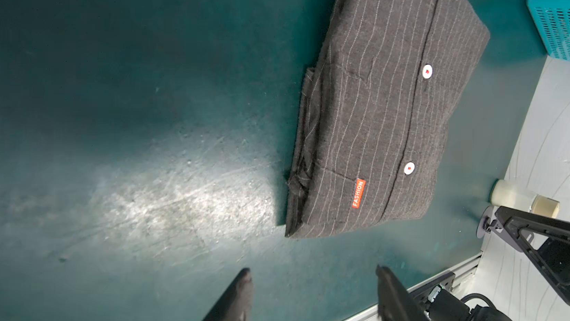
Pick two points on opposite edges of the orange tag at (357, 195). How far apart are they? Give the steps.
True span: about 2.4 cm
Edges: (354, 208), (362, 179)
Span in the image = sqrt((362 - 354)^2 + (208 - 179)^2) = 30 px
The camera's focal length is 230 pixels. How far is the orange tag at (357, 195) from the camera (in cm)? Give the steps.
Distance from the camera = focal length * true span / span in the image = 230 * 2.4 / 30 = 18.4 cm
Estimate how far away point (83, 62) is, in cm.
10.8
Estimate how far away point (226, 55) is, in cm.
14.3
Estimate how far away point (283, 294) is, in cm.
22.9
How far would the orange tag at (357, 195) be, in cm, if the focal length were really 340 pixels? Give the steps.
Distance from the camera = focal length * true span / span in the image = 340 * 2.4 / 30 = 27.2 cm
